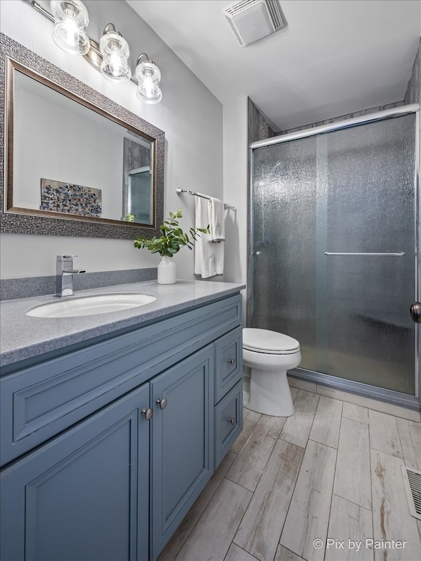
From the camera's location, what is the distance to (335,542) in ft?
3.18

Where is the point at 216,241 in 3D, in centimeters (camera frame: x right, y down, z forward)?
(5, -29, 193)

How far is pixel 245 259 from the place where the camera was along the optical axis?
2.22 meters

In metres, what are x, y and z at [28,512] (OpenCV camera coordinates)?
(-0.35, 0.44, 0.50)

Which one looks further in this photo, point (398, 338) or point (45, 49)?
point (398, 338)

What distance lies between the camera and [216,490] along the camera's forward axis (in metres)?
1.19

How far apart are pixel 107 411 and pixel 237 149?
220 centimetres

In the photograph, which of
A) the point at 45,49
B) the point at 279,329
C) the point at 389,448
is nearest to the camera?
the point at 45,49

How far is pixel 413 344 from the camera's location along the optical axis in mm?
1771

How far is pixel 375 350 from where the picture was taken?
6.20 feet

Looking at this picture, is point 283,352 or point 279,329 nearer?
point 283,352

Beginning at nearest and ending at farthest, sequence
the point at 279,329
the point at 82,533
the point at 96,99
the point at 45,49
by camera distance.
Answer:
the point at 82,533, the point at 45,49, the point at 96,99, the point at 279,329

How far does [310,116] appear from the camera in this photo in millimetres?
2504

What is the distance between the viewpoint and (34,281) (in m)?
0.98

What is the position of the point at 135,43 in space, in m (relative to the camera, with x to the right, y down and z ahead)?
(-0.40, -1.27, 1.40)

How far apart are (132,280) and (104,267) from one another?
0.17m

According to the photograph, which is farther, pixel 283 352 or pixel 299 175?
pixel 299 175

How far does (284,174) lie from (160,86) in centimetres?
113

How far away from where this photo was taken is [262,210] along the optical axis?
2.27 m

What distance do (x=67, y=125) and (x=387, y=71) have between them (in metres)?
2.18

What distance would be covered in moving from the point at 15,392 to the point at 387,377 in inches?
85.3

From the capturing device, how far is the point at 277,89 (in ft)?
6.83

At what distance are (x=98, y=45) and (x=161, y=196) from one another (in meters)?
0.71
